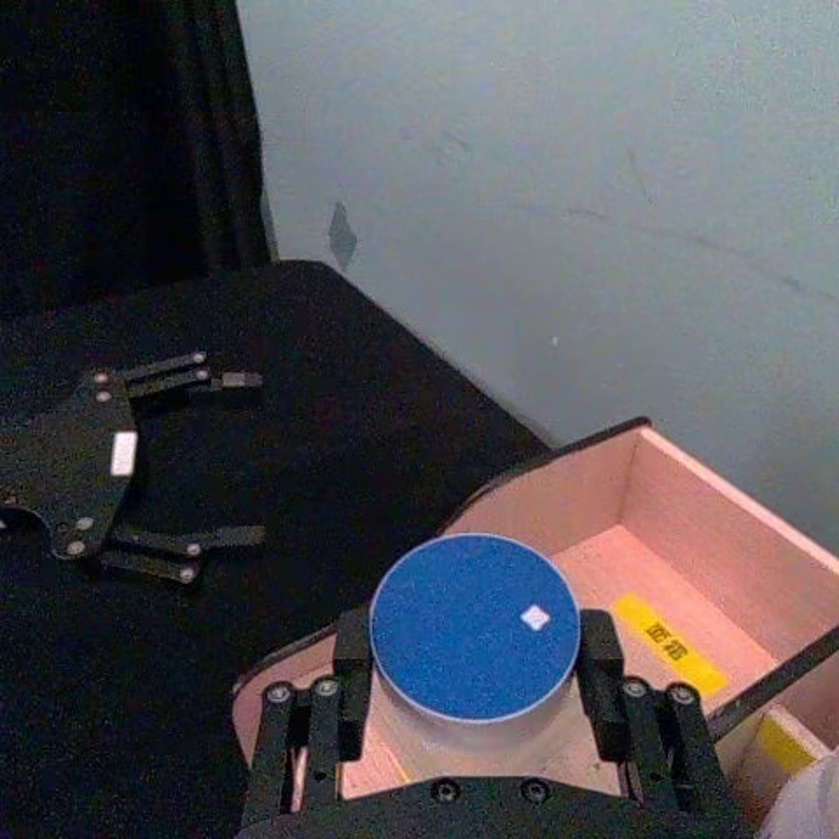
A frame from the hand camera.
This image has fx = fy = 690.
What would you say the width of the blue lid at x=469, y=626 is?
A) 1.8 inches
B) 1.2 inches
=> A
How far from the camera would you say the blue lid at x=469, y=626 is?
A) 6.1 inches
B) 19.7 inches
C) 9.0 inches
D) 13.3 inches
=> A
